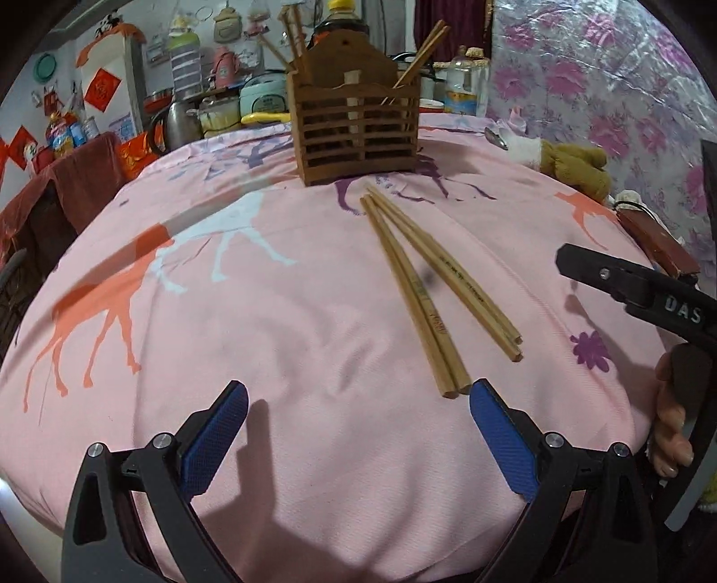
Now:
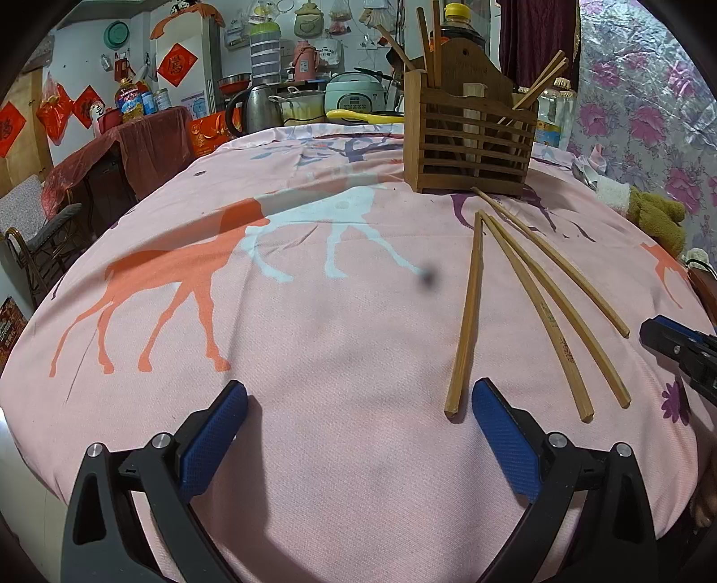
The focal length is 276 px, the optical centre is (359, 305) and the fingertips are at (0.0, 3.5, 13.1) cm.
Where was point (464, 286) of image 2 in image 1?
[332, 268]
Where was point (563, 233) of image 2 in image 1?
[456, 197]
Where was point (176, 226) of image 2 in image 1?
[102, 260]
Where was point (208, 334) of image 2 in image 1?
[128, 348]
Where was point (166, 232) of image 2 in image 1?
[95, 267]
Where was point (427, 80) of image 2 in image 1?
[300, 79]
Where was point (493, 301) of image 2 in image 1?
[359, 277]
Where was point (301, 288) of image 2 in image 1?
[192, 296]
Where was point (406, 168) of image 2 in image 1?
[298, 165]
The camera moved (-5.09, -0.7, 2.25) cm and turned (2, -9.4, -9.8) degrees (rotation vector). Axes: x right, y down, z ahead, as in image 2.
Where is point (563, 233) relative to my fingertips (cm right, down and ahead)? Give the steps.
Same point in image 1: (456, 197)
Lens distortion: too large to triangulate
Estimated depth ≈ 22.3 cm
Right of the camera ≈ 21.2 cm
Down from the camera ≈ -7.5 cm
From the fingertips = (right, down, depth) - fingertips = (21.2, -7.5, 22.3) - (0.0, 3.5, 13.1) = (21.2, -11.0, 9.2) cm
Is that point where the fingertips would close? no
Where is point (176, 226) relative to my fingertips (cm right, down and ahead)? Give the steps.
Same point in image 1: (102, 260)
Lens distortion: too large to triangulate
Estimated depth ≈ 20.2 cm
Right of the camera ≈ -16.6 cm
Down from the camera ≈ -7.1 cm
From the fingertips = (right, down, depth) - fingertips = (-16.6, -7.1, 20.2) - (0.0, 3.5, 13.1) = (-16.6, -10.6, 7.1) cm
Is that point where the fingertips would close? no
